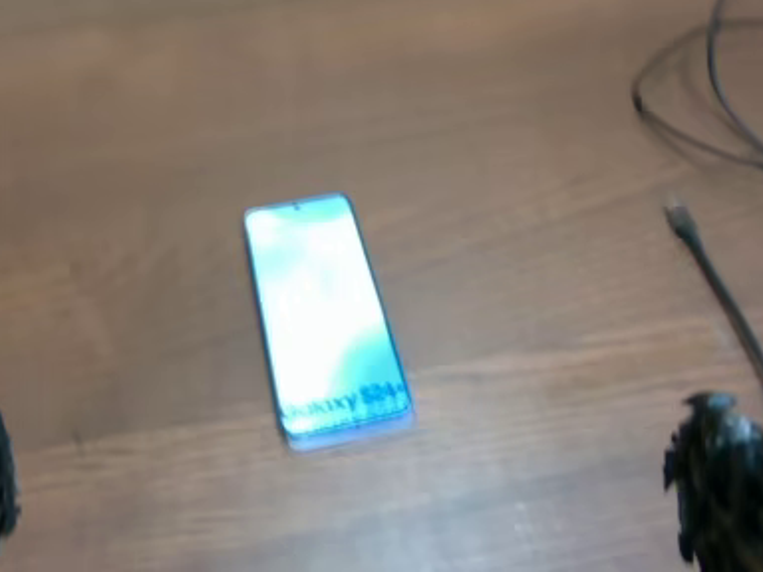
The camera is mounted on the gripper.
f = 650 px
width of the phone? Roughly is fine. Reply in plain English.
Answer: Close to 7 centimeters.
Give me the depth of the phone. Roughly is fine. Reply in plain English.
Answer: The camera is 37 centimeters from the phone.
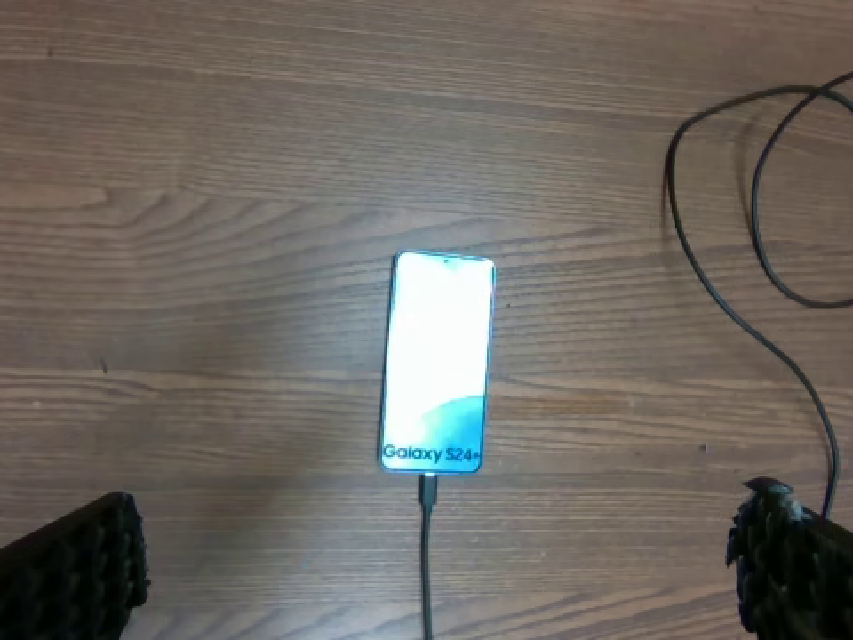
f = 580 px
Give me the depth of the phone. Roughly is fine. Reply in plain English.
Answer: The camera is 42 centimeters from the phone.
